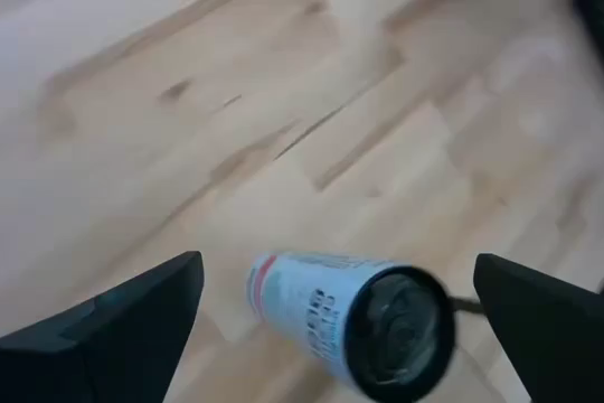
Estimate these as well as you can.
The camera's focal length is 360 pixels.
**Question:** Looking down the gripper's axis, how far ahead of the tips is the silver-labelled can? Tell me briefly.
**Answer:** Close to 2 centimeters.

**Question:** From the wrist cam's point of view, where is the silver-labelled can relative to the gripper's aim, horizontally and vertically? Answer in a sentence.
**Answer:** It needs 1 centimeter to the right and 3 centimeters down.

